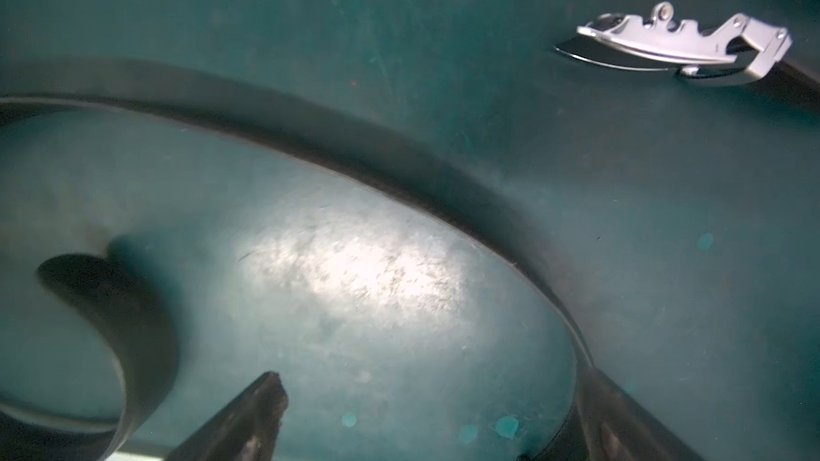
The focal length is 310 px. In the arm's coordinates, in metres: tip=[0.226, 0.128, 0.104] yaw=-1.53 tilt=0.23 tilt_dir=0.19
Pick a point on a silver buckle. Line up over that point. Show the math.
Silver buckle: pixel (679, 42)
Going straight down, the gripper lands at: (429, 265)
Gap right in the picture ≈ 0.099 m
Gap up in the picture ≈ 0.108 m
Picture right, in the arm's axes = (cos(yaw), sin(yaw)) = (cos(-1.53), sin(-1.53)) = (0.041, -0.999)
Picture up, in the arm's axes = (-sin(yaw), cos(yaw)) = (0.999, 0.041)
Move = gap right * picture right + gap up * picture up = 0.099 * (0.041, -0.999) + 0.108 * (0.999, 0.041) = (0.112, -0.094) m
Goal = tip + move = (0.226, 0.128) + (0.112, -0.094) = (0.338, 0.034) m
Length of the move = sqrt(0.112^2 + (-0.094)^2) = 0.146 m
Lined up before moving (within 0.02 m)? 0.146 >= 0.02, so no
